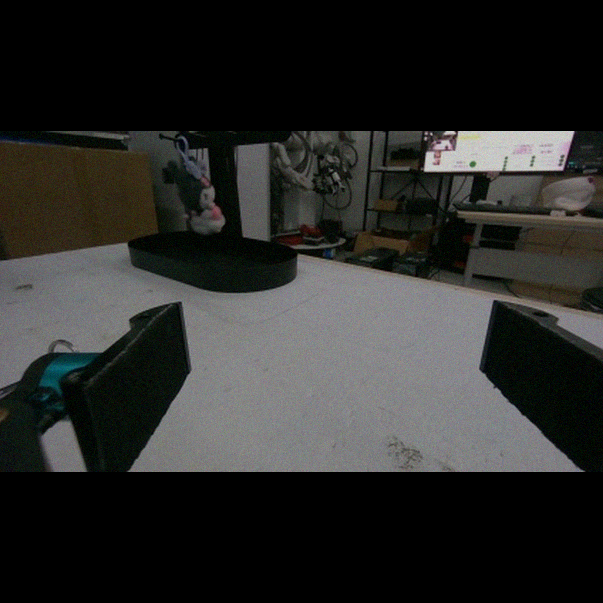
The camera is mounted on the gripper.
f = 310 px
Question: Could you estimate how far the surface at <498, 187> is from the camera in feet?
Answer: 8.1

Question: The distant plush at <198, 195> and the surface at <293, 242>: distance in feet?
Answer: 8.5

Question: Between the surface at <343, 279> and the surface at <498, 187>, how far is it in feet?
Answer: 8.8

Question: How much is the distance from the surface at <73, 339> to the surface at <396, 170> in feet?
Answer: 10.2

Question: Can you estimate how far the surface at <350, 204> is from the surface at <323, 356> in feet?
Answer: 11.5

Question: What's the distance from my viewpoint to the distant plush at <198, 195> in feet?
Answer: 1.6

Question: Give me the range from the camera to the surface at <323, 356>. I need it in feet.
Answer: 0.8

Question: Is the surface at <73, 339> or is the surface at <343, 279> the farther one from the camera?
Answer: surface at <343, 279>

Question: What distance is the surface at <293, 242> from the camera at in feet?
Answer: 10.0

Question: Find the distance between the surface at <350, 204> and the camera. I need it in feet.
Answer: 11.5

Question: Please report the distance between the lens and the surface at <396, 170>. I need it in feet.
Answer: 9.5

